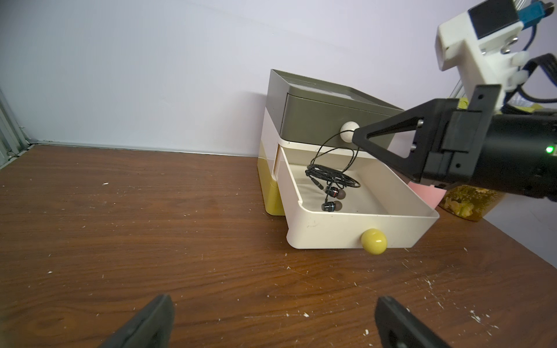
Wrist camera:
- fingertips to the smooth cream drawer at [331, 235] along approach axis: 12 centimetres
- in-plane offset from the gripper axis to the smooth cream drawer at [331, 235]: 6 centimetres right; 7 centimetres down
